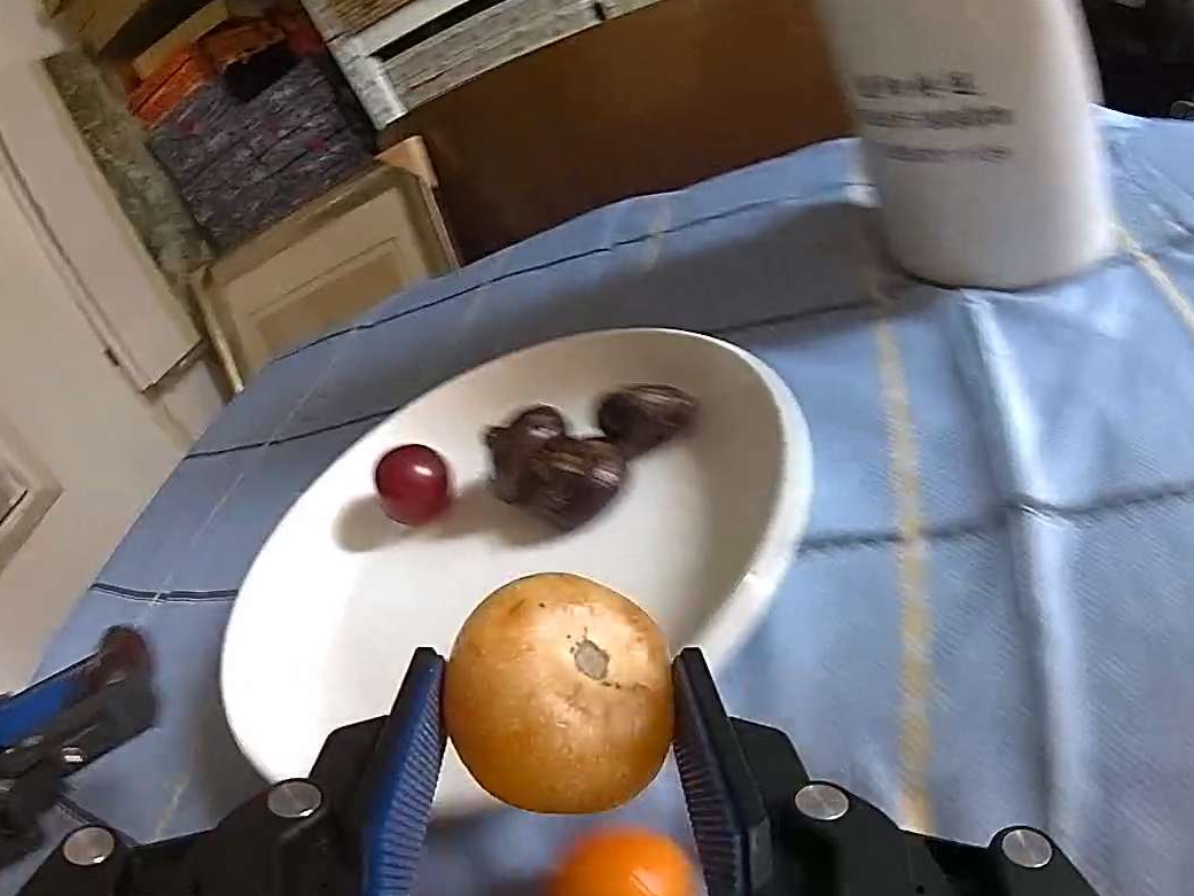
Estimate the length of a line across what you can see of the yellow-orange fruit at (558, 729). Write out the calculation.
True span ≈ 4.1 cm
Edges: (558, 574), (558, 815)
Span in pixels = 815 − 574 = 241 px
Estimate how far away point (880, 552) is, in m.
0.221
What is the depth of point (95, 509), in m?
1.221
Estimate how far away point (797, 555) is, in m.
0.237
